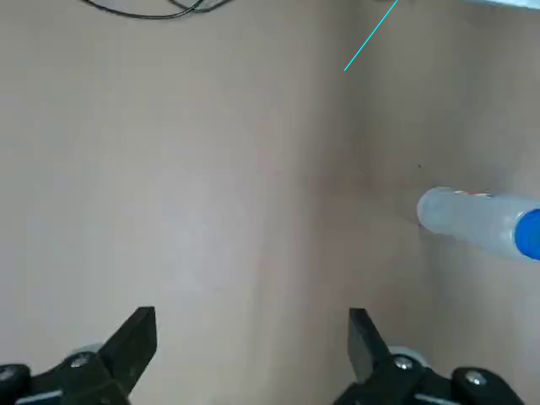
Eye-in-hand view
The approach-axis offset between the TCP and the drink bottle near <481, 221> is 29.4 cm.
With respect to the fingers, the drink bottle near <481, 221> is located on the right.
